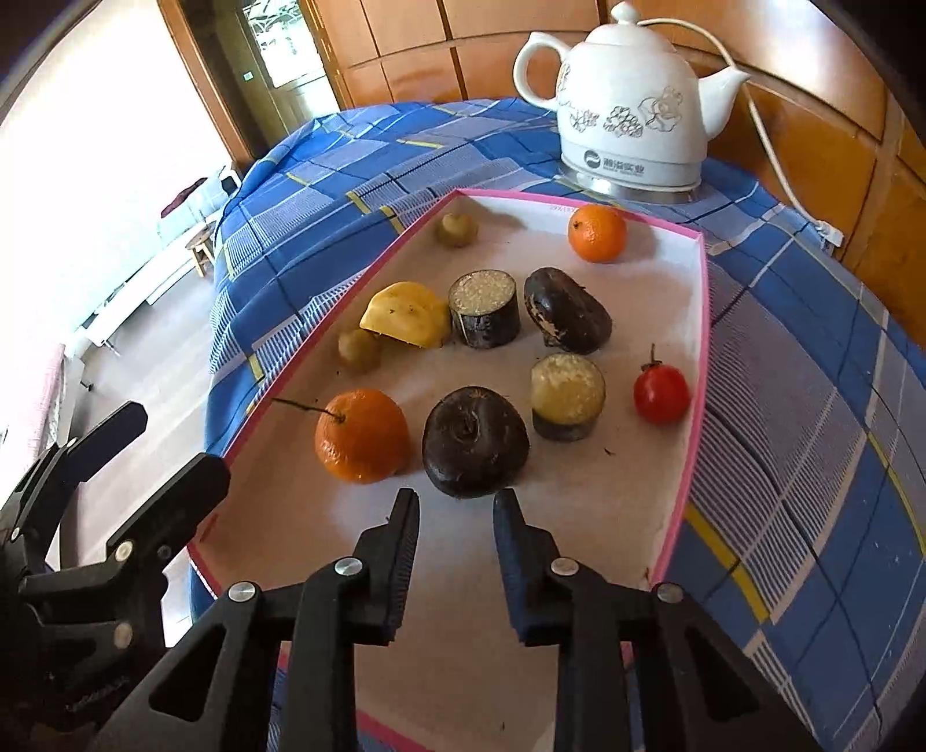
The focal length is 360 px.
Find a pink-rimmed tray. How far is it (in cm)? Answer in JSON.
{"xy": [701, 324], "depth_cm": 13.6}
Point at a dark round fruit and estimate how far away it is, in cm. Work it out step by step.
Position in the image: (474, 441)
Endpoints: (458, 389), (488, 494)
Size in the image = sqrt((488 - 458)**2 + (494 - 389)**2) = 109 px
Physical size ~ 4.4 cm
Depth = focal length * physical size / size in the image = 360 * 4.4 / 109 = 14.5 cm
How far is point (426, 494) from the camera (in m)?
0.150
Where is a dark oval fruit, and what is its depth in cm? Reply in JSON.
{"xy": [568, 309], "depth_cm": 14.5}
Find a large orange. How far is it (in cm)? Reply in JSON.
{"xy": [361, 434], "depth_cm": 13.5}
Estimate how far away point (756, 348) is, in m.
0.152
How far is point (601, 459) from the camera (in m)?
0.142
